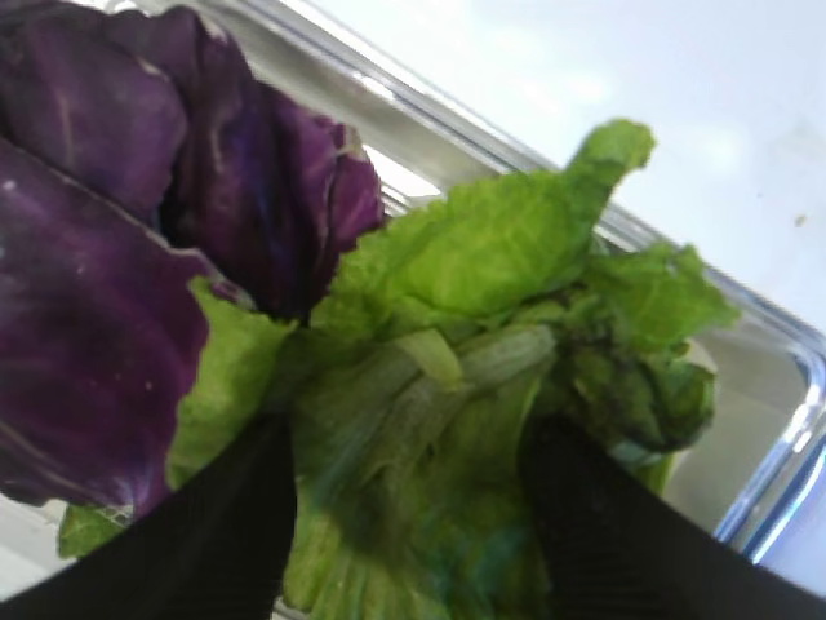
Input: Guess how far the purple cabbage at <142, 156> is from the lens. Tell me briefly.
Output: The purple cabbage at <142, 156> sits 11.7 cm from the camera.
